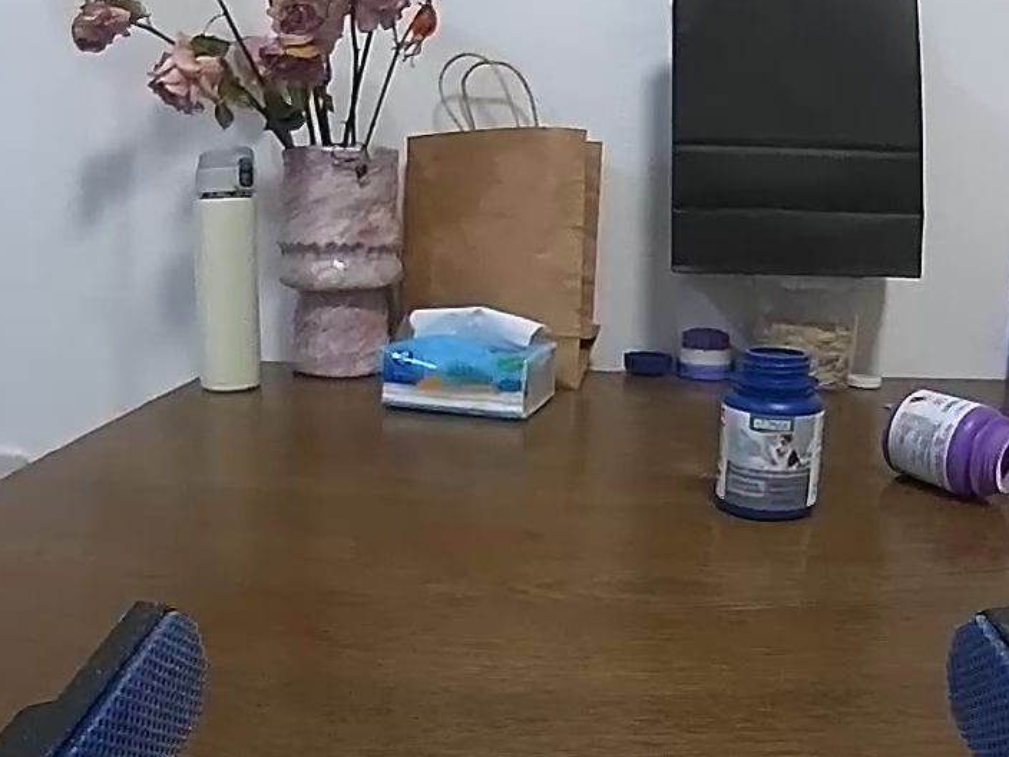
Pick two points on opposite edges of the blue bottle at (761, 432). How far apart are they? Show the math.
Actual size: about 6.0 cm
Opposite edges: (721, 430), (821, 437)
Size in pixels = sqrt((821 - 721)^2 + (437 - 430)^2) = 100 px
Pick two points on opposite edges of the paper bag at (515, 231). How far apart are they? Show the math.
Actual size: about 20.8 cm
Opposite edges: (404, 229), (596, 234)
Size in pixels = sqrt((596 - 404)^2 + (234 - 229)^2) = 192 px
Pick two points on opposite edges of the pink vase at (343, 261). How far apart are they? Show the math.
Actual size: about 12.5 cm
Opposite edges: (280, 261), (400, 261)
Size in pixels = 400 - 280 = 120 px
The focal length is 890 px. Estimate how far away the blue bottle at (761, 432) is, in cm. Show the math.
Depth = focal length * actual size / size in pixels = 890 * 6.0 / 100 = 53.4 cm
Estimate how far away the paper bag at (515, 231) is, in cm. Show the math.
Depth = focal length * actual size / size in pixels = 890 * 20.8 / 192 = 96.4 cm
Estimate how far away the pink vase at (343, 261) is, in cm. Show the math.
Depth = focal length * actual size / size in pixels = 890 * 12.5 / 120 = 92.7 cm
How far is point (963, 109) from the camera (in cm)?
92.8
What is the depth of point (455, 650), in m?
0.36
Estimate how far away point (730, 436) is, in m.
0.52
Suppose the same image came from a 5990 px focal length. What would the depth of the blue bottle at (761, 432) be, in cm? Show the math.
Depth = focal length * actual size / size in pixels = 5990 * 6.0 / 100 = 359.4 cm
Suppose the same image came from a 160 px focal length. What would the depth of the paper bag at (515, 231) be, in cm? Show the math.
Depth = focal length * actual size / size in pixels = 160 * 20.8 / 192 = 17.3 cm
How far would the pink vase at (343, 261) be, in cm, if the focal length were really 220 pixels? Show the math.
Depth = focal length * actual size / size in pixels = 220 * 12.5 / 120 = 22.9 cm
